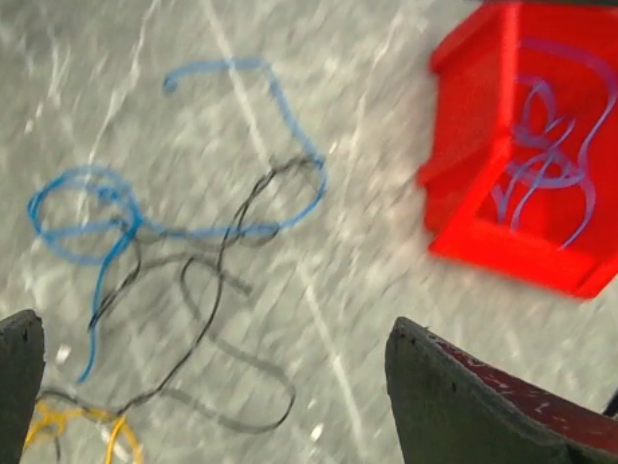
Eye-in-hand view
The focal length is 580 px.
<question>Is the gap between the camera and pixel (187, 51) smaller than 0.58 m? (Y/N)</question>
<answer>Y</answer>
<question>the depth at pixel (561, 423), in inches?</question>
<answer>3.3 in</answer>
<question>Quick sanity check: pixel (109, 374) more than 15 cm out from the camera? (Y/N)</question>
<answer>Y</answer>
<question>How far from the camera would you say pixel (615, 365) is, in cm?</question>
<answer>42.3 cm</answer>
